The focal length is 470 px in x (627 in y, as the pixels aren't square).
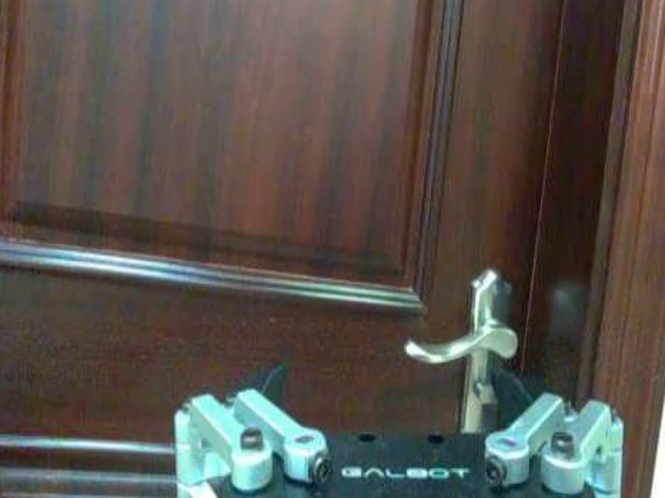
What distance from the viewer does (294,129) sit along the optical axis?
0.46 meters

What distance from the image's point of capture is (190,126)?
1.491ft

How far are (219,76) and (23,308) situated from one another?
0.24 m

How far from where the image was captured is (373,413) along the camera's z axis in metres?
0.49

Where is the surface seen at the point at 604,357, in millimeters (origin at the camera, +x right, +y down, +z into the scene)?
(244, 73, 400)

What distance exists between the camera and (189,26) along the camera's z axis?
445 millimetres

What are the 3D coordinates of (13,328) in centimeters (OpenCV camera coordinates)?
(-29.1, 5.4, 45.2)

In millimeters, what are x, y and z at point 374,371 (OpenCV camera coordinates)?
(46, 96, 489)

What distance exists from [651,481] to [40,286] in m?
0.57

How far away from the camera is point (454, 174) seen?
18.97 inches

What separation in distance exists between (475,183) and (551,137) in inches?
3.40

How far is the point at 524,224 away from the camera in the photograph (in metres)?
0.49

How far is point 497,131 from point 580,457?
39.3 cm

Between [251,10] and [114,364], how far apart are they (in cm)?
28.6

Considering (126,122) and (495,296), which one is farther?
(495,296)

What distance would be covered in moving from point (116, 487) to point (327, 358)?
22.4cm

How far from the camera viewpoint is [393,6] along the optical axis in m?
0.46

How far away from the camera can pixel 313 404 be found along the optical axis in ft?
1.60

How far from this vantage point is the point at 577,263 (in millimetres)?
430
